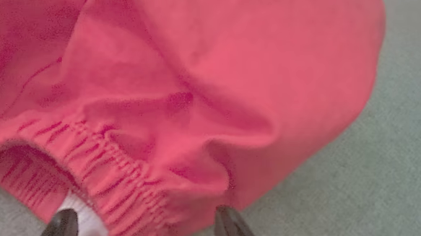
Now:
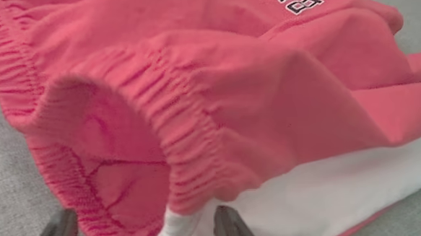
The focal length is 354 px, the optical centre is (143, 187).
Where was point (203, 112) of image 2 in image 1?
moved
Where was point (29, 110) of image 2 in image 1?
moved
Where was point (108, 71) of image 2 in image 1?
moved
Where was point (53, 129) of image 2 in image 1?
moved
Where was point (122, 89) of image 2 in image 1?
moved
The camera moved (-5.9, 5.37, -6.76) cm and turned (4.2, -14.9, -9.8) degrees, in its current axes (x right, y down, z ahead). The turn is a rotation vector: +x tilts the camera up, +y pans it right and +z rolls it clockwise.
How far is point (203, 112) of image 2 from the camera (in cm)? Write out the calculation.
Same point in image 1: it moved, so can't triangulate
Depth by eye ≈ 9.8 cm
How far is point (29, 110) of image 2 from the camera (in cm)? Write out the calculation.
Same point in image 1: it moved, so can't triangulate
Depth by eye ≈ 13.0 cm
